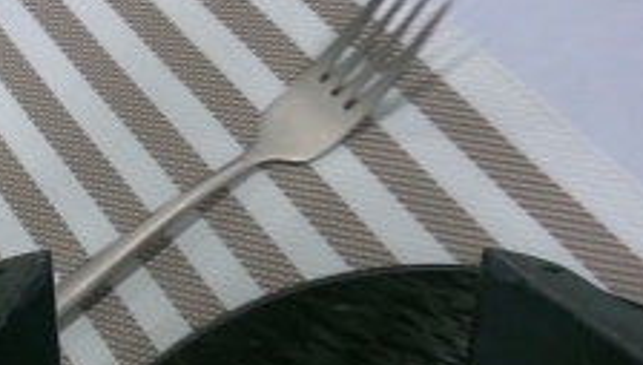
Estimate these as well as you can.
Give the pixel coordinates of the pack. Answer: pack not found
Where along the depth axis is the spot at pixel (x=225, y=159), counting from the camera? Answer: around 0.191 m
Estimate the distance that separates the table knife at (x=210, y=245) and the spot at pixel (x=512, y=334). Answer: can't see any table knife
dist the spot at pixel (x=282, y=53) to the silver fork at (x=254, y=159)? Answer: around 0.038 m
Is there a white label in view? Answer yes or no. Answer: no
